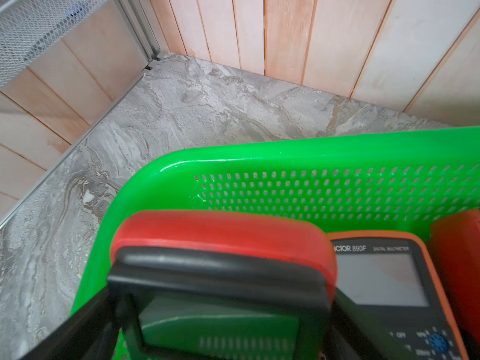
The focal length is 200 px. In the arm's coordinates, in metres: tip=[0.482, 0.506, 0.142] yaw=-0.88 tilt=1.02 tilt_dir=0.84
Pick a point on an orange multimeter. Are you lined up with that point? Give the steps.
Orange multimeter: at (380, 280)
Going straight down, the gripper lands at: (252, 299)
Gap right in the image ≈ 0.095 m
Gap up in the image ≈ 0.010 m
Image right, in the arm's axes = (cos(yaw), sin(yaw)) = (cos(-0.88), sin(-0.88)) = (0.637, -0.771)
Image up, in the arm's axes = (-sin(yaw), cos(yaw)) = (0.771, 0.637)
Move = gap right × image right + gap up × image up = 0.095 × (0.637, -0.771) + 0.010 × (0.771, 0.637) = (0.068, -0.067) m
Target = tip + move = (0.482, 0.506) + (0.068, -0.067) = (0.550, 0.439) m
Length of the move = √(0.068² + (-0.067)²) = 0.095 m
Lined up (within 0.02 m)? 0.095 ≥ 0.02, so no
